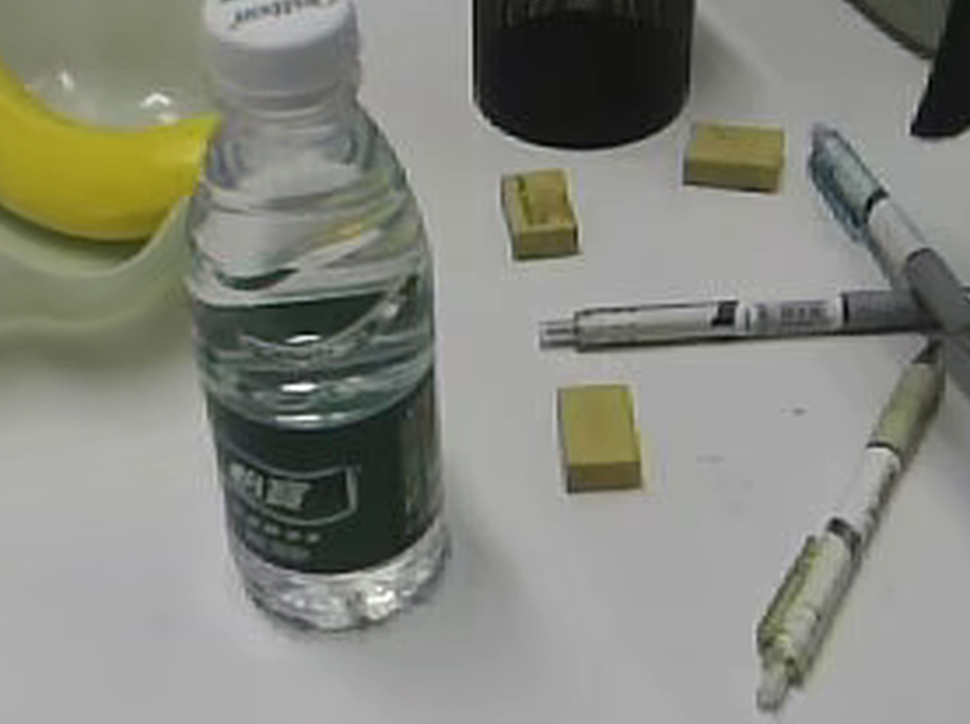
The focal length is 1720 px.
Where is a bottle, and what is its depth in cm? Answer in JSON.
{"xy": [313, 257], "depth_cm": 36.6}
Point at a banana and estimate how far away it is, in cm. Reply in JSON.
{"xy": [71, 176], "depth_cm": 54.9}
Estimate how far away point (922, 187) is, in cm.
57.6
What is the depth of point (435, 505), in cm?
44.5
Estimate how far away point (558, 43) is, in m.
0.573
